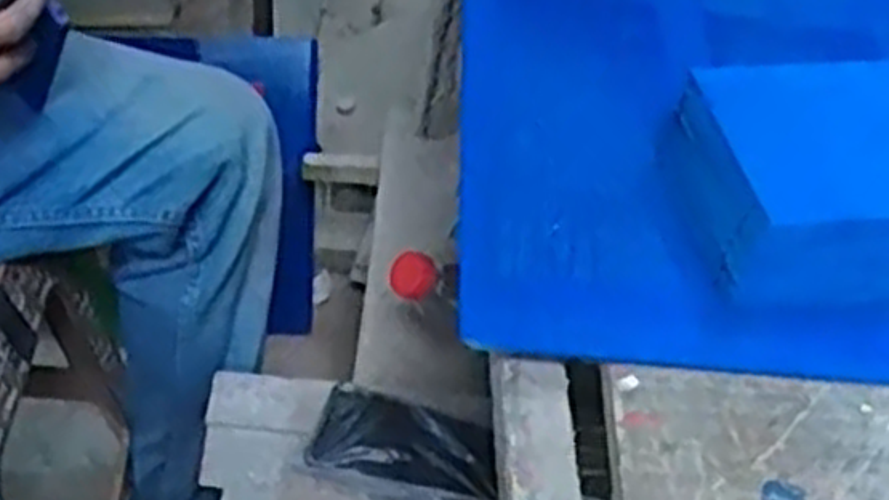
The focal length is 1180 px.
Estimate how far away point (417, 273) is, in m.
0.783
